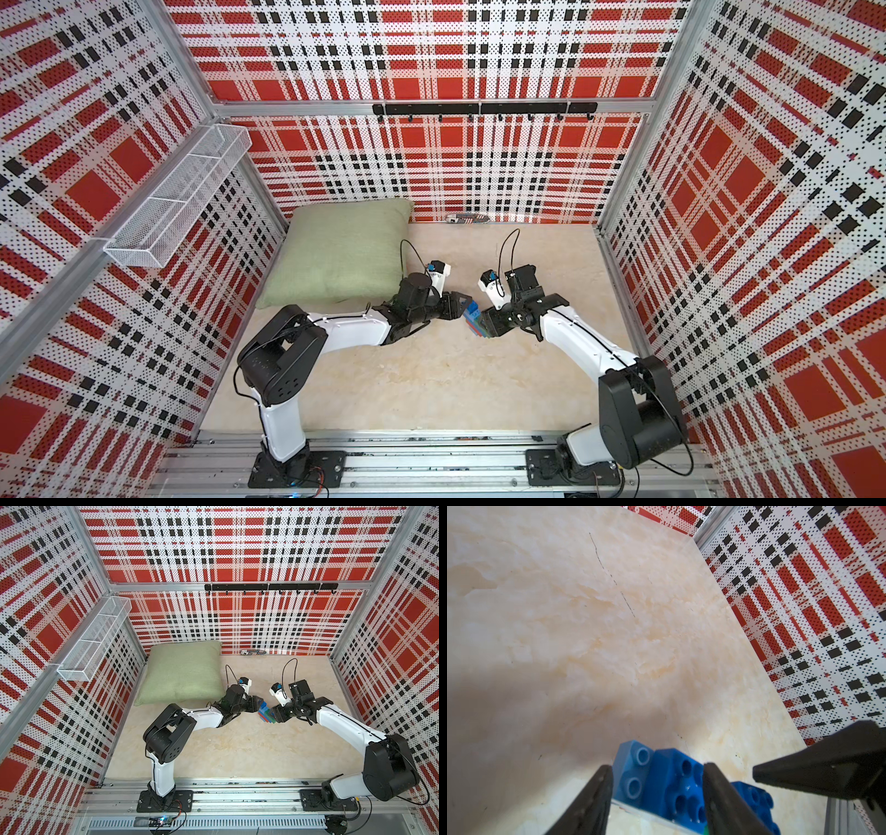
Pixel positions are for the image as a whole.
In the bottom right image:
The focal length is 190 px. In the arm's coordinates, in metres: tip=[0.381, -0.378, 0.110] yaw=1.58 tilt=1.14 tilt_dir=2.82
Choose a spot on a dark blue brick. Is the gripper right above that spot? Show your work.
Dark blue brick: pixel (675, 788)
Where the gripper would land: (640, 775)
Offset right in the image ~ 0.015 m
Offset up in the image ~ -0.006 m
Image right, in the arm's axes = (cos(yaw), sin(yaw)) = (cos(1.58), sin(1.58)) = (-0.009, 1.000)
Image up, in the arm's axes = (-sin(yaw), cos(yaw)) = (-1.000, -0.009)
Move = offset right * image right + offset up * image up = 0.015 * (-0.009, 1.000) + (-0.006) * (-1.000, -0.009) = (0.006, 0.015) m
Goal = tip + move = (0.381, -0.378) + (0.006, 0.015) = (0.387, -0.363) m
Distance to move = sqrt(0.006**2 + 0.015**2) = 0.016 m
Lined up (within 0.02 m)? 0.016 < 0.02, so yes
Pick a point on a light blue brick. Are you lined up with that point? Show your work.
Light blue brick: pixel (632, 774)
Where the gripper would land: (640, 775)
Offset right in the image ~ -0.003 m
Offset up in the image ~ 0.001 m
Image right, in the arm's axes = (cos(yaw), sin(yaw)) = (cos(1.58), sin(1.58)) = (-0.009, 1.000)
Image up, in the arm's axes = (-sin(yaw), cos(yaw)) = (-1.000, -0.009)
Move = offset right * image right + offset up * image up = -0.003 * (-0.009, 1.000) + 0.001 * (-1.000, -0.009) = (-0.001, -0.003) m
Goal = tip + move = (0.381, -0.378) + (-0.001, -0.003) = (0.380, -0.381) m
Distance to move = sqrt((-0.001)**2 + (-0.003)**2) = 0.003 m
Lined up (within 0.02 m)? 0.003 < 0.02, so yes
